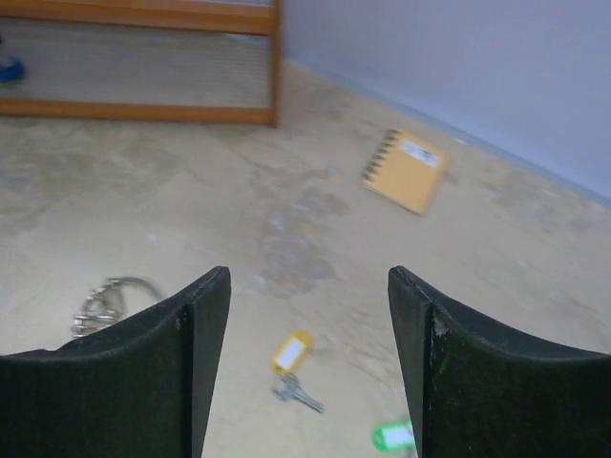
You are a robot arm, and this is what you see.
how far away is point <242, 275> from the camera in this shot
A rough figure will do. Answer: 0.40 m
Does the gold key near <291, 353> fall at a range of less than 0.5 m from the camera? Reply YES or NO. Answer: YES
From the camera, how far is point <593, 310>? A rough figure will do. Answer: 0.43 m
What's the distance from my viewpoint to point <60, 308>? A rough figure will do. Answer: 0.37 m
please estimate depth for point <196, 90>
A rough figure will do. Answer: 0.50 m
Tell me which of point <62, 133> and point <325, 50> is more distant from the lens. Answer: point <325, 50>
